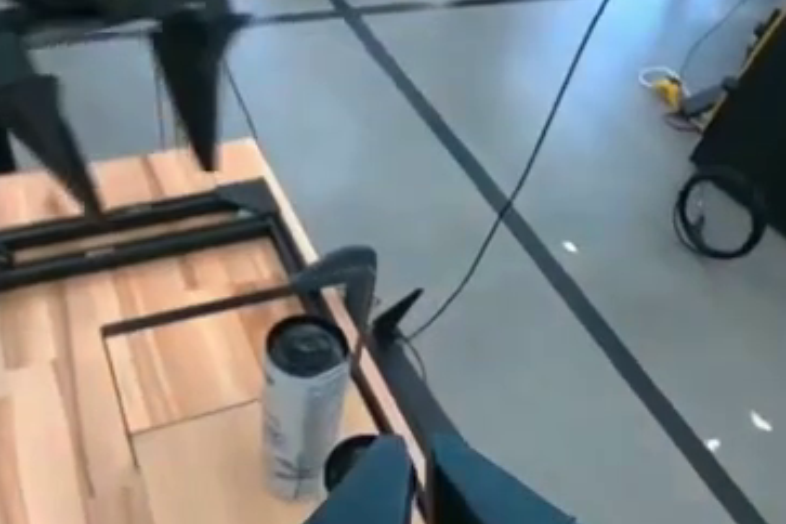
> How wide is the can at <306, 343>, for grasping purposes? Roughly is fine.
Probably around 0.05m.
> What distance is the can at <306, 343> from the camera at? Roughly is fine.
About 0.46m.
